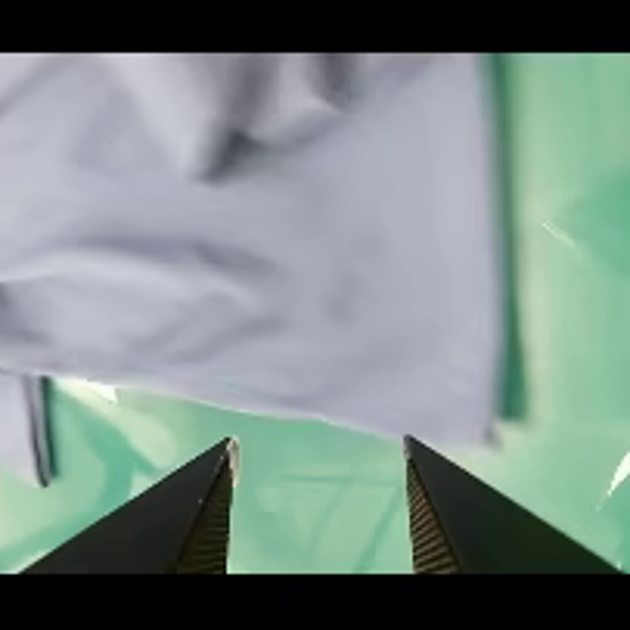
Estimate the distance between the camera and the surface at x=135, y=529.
about 0.113m

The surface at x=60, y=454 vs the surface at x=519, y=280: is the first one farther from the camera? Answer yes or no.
yes

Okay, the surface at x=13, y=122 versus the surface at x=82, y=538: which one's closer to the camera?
the surface at x=82, y=538

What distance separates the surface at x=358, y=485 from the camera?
about 0.341m

